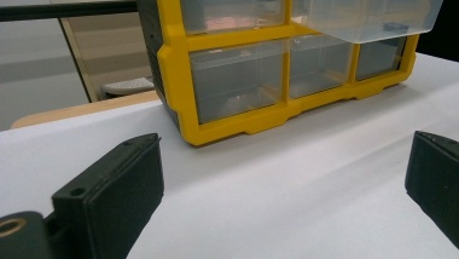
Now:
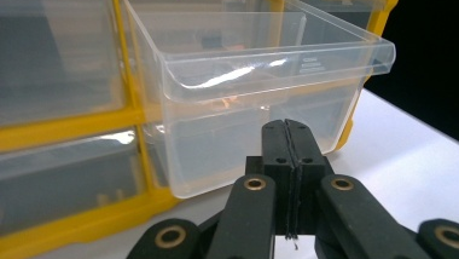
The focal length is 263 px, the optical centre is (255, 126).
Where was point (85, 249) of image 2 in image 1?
[251, 138]
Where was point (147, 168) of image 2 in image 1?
[288, 77]
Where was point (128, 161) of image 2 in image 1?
[277, 70]
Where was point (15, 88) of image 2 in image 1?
[235, 4]
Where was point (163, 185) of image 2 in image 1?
[292, 97]
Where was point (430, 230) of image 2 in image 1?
on the gripper
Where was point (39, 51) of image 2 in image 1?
out of view
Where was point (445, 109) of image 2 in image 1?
out of view
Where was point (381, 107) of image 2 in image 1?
[426, 58]
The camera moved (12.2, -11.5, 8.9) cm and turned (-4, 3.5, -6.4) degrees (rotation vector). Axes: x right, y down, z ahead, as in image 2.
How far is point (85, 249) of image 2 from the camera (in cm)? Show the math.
Same point in image 1: (251, 138)
Lens distortion: small
Without the rotation = (251, 138) rotated by (4, -3.5, 6.4) degrees = (235, 118)
Parallax in x = 235 − 85 = 150 px
Pixels from centre = 235 − 255 = -20 px
Depth = (focal length × move right − pixels from centre × move ahead) / parallax = (263 × 12.2 − (-20) × 8.9) / 150 = (3208.6 − (-178)) / 150 = 3386.6 / 150 = 22.6 cm
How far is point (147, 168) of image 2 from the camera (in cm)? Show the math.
Same point in image 1: (288, 77)
Lens distortion: small
Without the rotation = (288, 77) rotated by (4, -3.5, 6.4) degrees = (279, 61)
Parallax in x = 279 − 147 = 132 px
Pixels from centre = 279 − 255 = 24 px
Depth = (focal length × move right − pixels from centre × move ahead) / parallax = (263 × 12.2 − 24 × 8.9) / 132 = (3208.6 − 213.6) / 132 = 2995 / 132 = 22.7 cm
